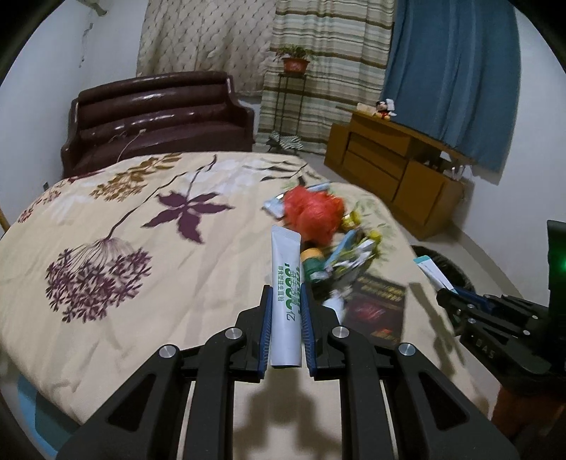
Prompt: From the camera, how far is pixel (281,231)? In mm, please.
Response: 151 millimeters from the camera.

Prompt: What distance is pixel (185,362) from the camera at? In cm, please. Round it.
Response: Close to 6 centimeters.

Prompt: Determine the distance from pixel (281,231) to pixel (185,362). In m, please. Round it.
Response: 0.11 meters or so.

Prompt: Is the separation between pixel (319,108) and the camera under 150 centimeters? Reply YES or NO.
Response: NO

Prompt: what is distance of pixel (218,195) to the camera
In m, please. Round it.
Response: The camera is 0.32 meters from pixel (218,195).

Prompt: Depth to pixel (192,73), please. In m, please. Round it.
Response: 1.71 meters from the camera.

